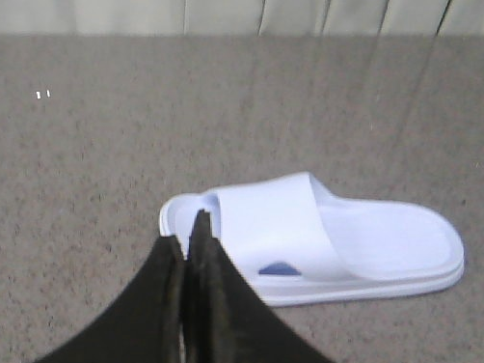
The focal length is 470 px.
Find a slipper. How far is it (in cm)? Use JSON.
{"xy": [304, 244], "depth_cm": 33.5}
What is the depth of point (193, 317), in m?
0.108
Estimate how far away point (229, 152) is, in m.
0.496
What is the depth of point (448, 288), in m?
0.370
